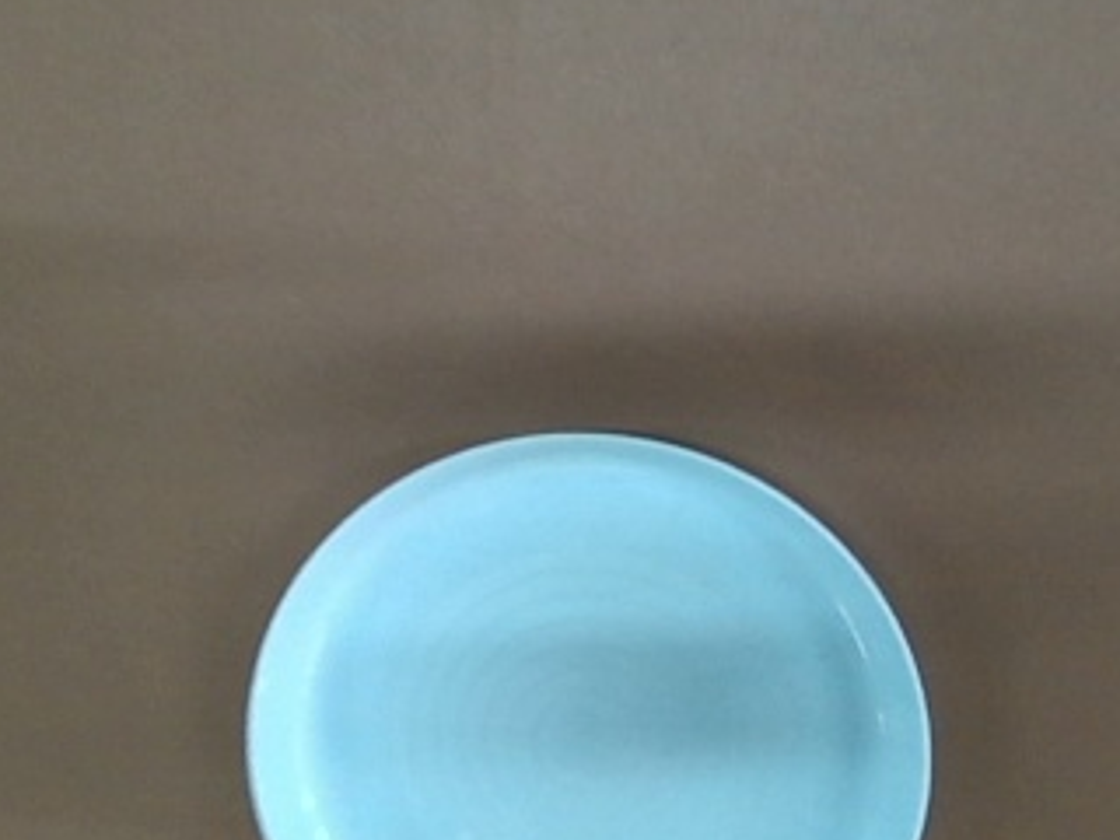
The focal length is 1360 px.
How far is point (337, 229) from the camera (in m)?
0.353
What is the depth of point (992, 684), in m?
0.371
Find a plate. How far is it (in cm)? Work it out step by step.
Pixel: (589, 719)
Edges: (250, 749), (929, 749)
Apparent size = 929 - 250 = 679 px
Real size ~ 18.8 cm
Distance from the camera = focal length * real size / apparent size = 1360 * 18.8 / 679 = 37.7 cm
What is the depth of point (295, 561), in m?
0.379
